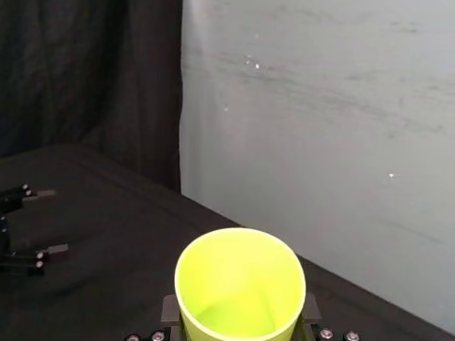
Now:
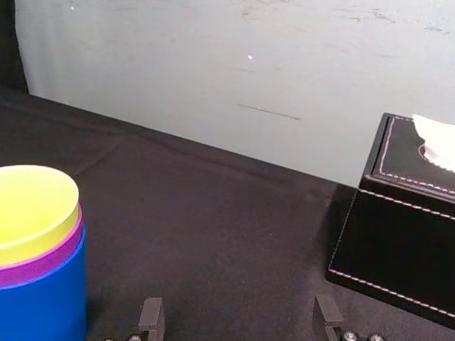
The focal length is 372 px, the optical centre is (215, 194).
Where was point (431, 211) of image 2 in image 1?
out of view
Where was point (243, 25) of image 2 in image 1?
[387, 147]
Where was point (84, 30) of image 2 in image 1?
[232, 128]
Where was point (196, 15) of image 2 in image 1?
[339, 131]
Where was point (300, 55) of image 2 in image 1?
[447, 183]
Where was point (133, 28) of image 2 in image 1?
[277, 133]
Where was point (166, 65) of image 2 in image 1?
[304, 169]
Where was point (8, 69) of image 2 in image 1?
[166, 158]
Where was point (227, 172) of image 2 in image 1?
[364, 318]
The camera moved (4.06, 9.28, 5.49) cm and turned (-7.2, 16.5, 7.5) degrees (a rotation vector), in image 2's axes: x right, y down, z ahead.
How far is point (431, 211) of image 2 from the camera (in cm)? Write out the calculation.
In image 1: out of view, so can't triangulate
Depth by eye ~ 22.1 cm
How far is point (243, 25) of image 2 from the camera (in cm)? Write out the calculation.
In image 1: (387, 147)
Lens distortion: small
With the camera's turn undone = (387, 147) rotated by (7.2, -16.5, -7.5) degrees = (262, 90)
Shift in y = 90 - 25 = 65 px
Pixels from centre = 90 - 194 = -104 px
Depth = (focal length * move down - pixels from centre * move ahead) / shift = (372 * 9.28 - (-104) * 5.49) / 65 = (3452.16 - (-570.96)) / 65 = 4023.12 / 65 = 61.9 cm
